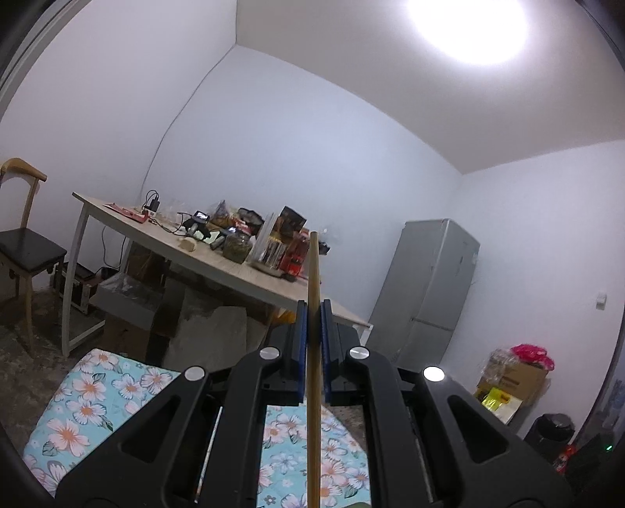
* **closest between point column 112, row 265 and point column 401, row 152:** point column 112, row 265
* **point-to-point distance point column 401, row 152–point column 440, row 239 (m):** 1.18
* **point column 440, row 239 observed depth (m):** 1.83
* **point column 192, row 201 distance from lens (m):** 1.87
* **camera-to-point column 204, row 133 distance (m):** 1.87
